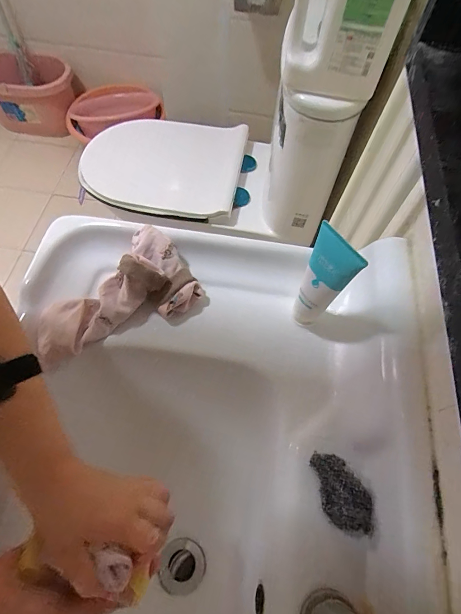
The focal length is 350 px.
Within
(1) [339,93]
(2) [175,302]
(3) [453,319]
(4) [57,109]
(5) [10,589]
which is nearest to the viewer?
(3) [453,319]

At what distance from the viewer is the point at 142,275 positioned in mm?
426

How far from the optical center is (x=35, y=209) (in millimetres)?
1633

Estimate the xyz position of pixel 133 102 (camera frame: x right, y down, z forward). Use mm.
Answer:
(-440, -935, 1597)

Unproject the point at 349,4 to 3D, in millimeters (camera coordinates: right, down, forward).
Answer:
(172, -435, 503)

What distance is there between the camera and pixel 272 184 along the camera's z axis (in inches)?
36.57

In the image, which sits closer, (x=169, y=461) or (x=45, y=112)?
(x=169, y=461)

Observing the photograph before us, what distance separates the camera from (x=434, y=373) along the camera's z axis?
0.35m

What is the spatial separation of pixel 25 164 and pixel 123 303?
1624 millimetres

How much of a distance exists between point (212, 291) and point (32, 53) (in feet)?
6.07

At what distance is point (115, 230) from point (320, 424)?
371 millimetres

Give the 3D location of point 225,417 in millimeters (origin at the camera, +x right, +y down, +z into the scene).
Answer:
(-6, 147, 468)

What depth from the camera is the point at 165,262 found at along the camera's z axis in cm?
45.9

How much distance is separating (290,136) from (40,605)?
78.3 centimetres

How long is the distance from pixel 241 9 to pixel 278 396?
1.22 meters

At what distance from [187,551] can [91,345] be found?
301 millimetres

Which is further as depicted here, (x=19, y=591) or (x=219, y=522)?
(x=219, y=522)

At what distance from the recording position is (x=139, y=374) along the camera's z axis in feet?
1.54

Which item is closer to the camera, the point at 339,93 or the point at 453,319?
the point at 453,319

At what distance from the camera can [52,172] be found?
5.411 ft

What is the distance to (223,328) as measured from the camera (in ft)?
1.56

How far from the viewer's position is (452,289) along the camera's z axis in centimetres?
15.4

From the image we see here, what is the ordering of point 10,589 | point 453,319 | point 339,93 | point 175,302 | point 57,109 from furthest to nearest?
point 57,109 → point 339,93 → point 175,302 → point 10,589 → point 453,319
